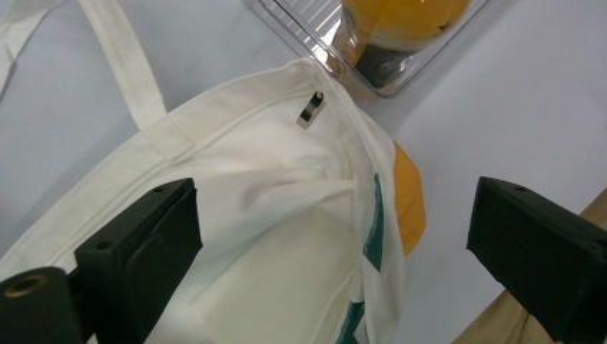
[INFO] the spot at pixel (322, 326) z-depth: 263 millimeters
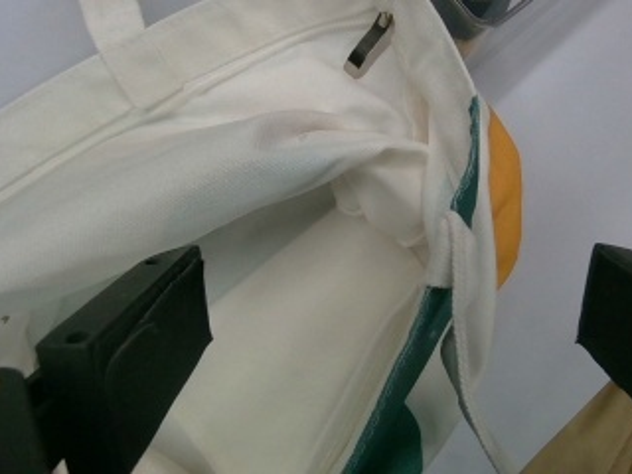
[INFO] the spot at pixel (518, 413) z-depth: 233 millimeters
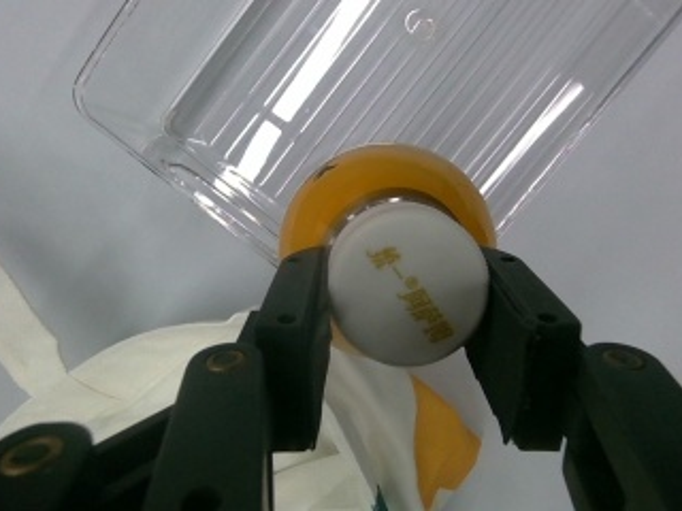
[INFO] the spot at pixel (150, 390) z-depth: 219 millimeters
